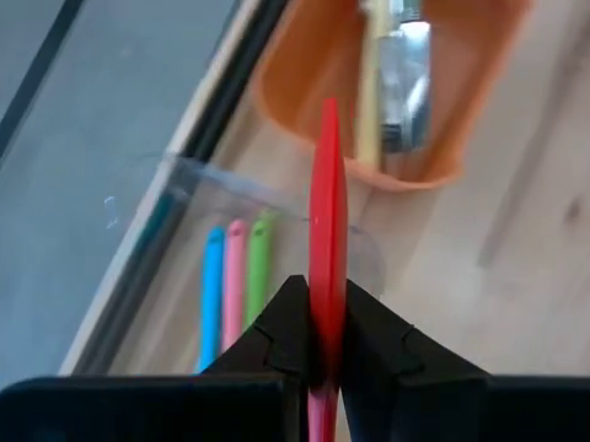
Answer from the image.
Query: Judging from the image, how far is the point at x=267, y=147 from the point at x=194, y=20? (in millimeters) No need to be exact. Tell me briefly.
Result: Somewhere around 865 millimetres.
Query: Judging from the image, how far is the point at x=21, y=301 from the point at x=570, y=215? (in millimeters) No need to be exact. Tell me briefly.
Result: Somewhere around 1172 millimetres.
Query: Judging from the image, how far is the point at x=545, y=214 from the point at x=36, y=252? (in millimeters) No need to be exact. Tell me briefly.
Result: Somewhere around 1122 millimetres.
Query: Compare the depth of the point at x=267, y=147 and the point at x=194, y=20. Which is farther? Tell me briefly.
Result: It's the point at x=194, y=20.
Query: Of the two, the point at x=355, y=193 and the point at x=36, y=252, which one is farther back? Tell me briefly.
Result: Probably the point at x=36, y=252.
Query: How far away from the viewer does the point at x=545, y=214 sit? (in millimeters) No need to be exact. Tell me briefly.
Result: 301 millimetres.
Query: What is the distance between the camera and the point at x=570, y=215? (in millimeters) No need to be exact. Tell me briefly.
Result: Looks like 299 millimetres.
